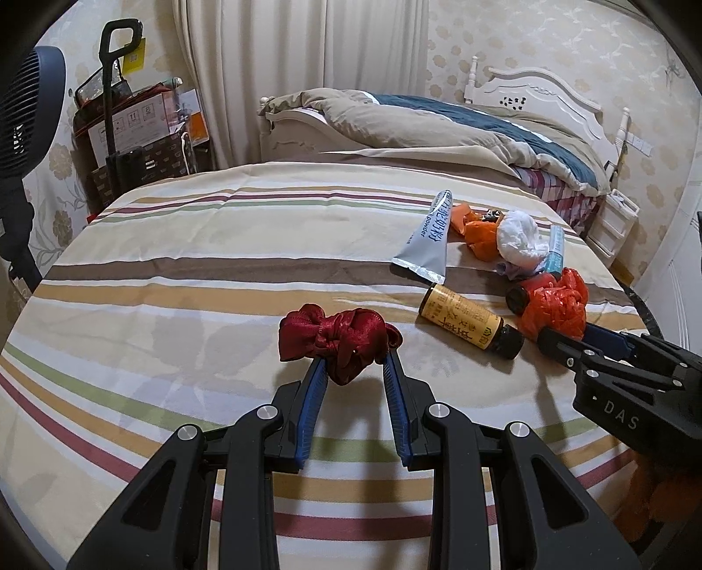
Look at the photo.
How much distance separates the camera from the spot at pixel (339, 515) (cm)? Round it. Say it as you would aloud. nine centimetres
How much distance separates the camera from the spot at pixel (545, 384) (cm)? Round it. Say it as you would aloud. fourteen centimetres
How much distance separates the camera from the spot at pixel (138, 329) (cm)? Round it. Say it as you would aloud. fifteen centimetres
How much distance separates the camera from the spot at pixel (360, 269) (cm)? Round it. Say it as you would aloud. twenty-one centimetres
How much distance separates the camera from the spot at pixel (511, 265) (cm)? Round it. Say it as you would aloud. nineteen centimetres
How much distance separates the camera from the spot at pixel (486, 254) (cm)? Round it. Say it as you would aloud. twenty-two centimetres
Tell me the distance from the viewpoint to the spot at pixel (398, 78). I need it in cm. Round it. Say it as you would aloud. one hundred seventy-seven centimetres
distance from the spot at pixel (486, 254) to the spot at pixel (398, 78) (cm)? Round it. Say it as you would aloud. two hundred forty-five centimetres
